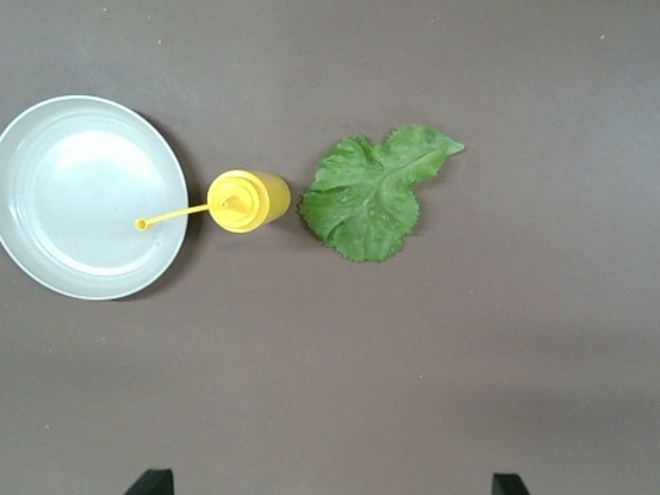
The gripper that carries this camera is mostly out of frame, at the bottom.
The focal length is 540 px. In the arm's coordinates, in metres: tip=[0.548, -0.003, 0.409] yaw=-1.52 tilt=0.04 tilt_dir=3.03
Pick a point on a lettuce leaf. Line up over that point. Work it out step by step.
Lettuce leaf: at (362, 208)
Spot straight below the gripper: (361, 285)
Error right in the image ≈ 0.002 m
Error up in the image ≈ 0.080 m
Image right, in the arm's axes = (cos(yaw), sin(yaw)) = (cos(-1.52), sin(-1.52)) = (0.051, -0.999)
Image up, in the arm's axes = (-sin(yaw), cos(yaw)) = (0.999, 0.051)
Move = error right * image right + error up * image up = 0.002 * (0.051, -0.999) + 0.080 * (0.999, 0.051) = (0.080, 0.002) m
New position = tip + move = (0.548, -0.003) + (0.080, 0.002) = (0.628, -0.001) m
Distance to move = sqrt(0.080^2 + 0.002^2) = 0.080 m
Lined up to begin with (within 0.02 m)? 0.080 >= 0.02, so no
